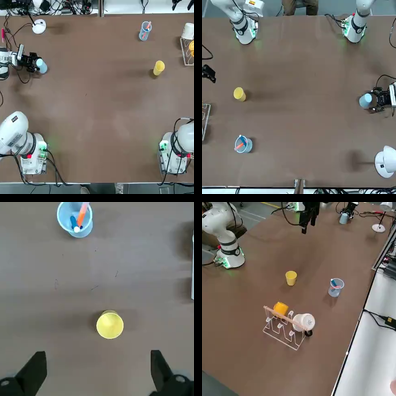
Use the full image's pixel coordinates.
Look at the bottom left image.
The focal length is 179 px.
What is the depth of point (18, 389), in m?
0.09
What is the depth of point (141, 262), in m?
0.56
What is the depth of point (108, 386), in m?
0.61
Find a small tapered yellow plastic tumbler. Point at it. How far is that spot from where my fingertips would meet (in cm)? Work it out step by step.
Where the fingertips would meet: at (100, 351), depth: about 15.6 cm
Small tapered yellow plastic tumbler: at (110, 324), depth: about 53.0 cm
Ahead = object depth - fingertip depth = 53.0 - 15.6 = 37.4 cm
Right of the fingertips: about 1.0 cm
Down from the fingertips: about 5.2 cm
Total distance = sqrt(ahead^2 + right^2 + down^2) = sqrt(37.4^2 + 1.0^2 + 5.2^2) = 37.8 cm
